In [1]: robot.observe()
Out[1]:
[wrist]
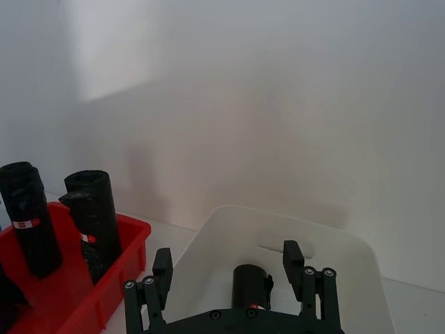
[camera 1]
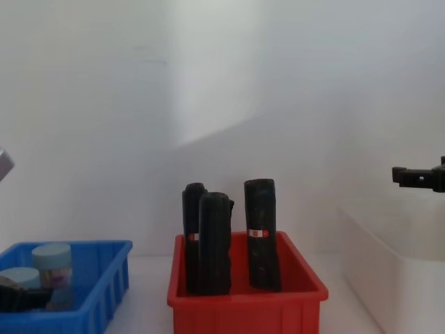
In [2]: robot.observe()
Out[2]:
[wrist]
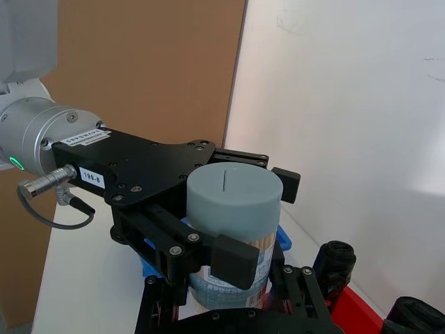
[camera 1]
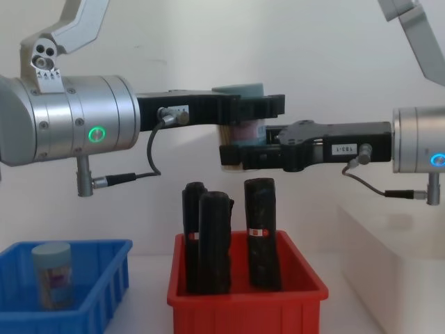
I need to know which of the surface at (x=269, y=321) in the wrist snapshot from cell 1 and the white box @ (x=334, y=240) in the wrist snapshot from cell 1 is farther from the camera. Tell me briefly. The white box @ (x=334, y=240) in the wrist snapshot from cell 1.
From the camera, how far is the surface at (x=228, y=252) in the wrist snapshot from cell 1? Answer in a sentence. It's 38.8 centimetres away.
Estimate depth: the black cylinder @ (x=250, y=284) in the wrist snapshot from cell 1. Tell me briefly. 34.7 centimetres.
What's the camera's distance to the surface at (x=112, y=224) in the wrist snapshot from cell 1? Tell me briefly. 33.4 centimetres from the camera.
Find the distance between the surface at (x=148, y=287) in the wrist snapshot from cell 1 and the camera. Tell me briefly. 13.8 centimetres.
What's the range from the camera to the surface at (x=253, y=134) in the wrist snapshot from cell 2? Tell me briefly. Maybe 78.8 centimetres.
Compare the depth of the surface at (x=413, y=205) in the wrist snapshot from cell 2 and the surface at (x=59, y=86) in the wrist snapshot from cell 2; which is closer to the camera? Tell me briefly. the surface at (x=413, y=205) in the wrist snapshot from cell 2
